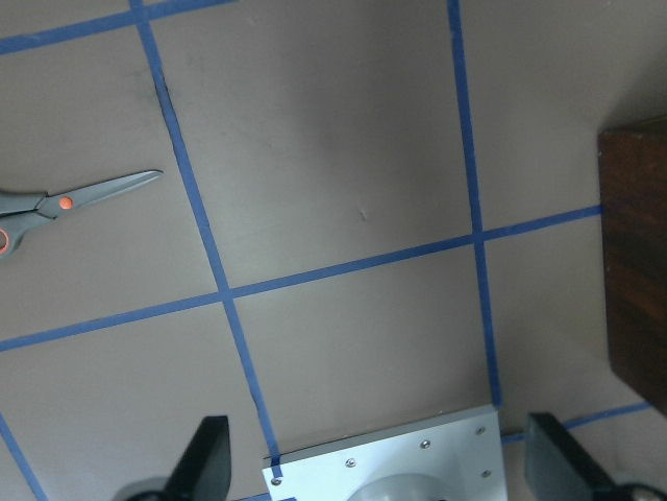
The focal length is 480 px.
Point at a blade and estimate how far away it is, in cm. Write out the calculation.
Position in the image: (54, 206)
Edge pixels: (38, 210), (155, 179)
Span in pixels = √((155 - 38)² + (210 - 179)²) = 121 px
Physical span ≈ 9.8 cm
Depth = focal length · physical span / span in pixels = 480 · 9.8 / 121 = 38.9 cm
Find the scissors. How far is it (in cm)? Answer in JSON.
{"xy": [24, 213], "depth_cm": 39.4}
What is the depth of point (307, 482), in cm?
51.0
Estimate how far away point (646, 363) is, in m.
0.445
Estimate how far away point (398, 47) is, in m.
0.390
